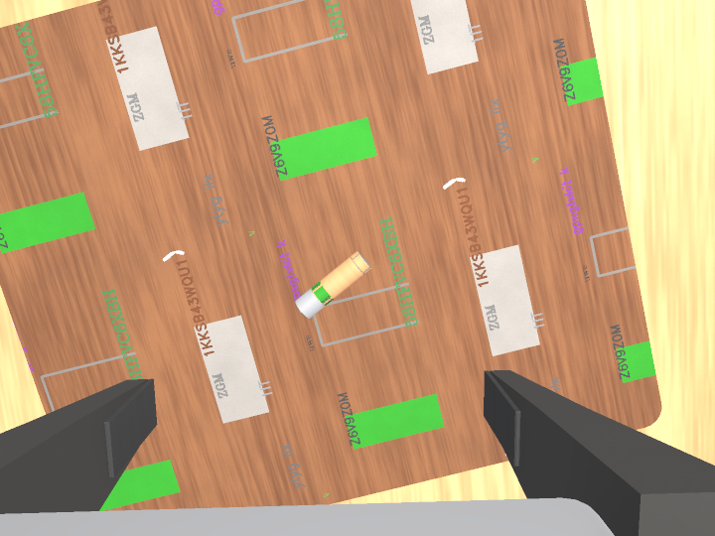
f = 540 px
The 3D distance between point (99,286) and the battery at (333,285) comes to 14.8 centimetres.
From where the picture was taken, point (61,171) is about 32.9 centimetres away.
The battery at (333,285) lies at roughly 32.5 centimetres from the camera.
In this image, the depth of point (207,267) is roughly 33.8 centimetres.
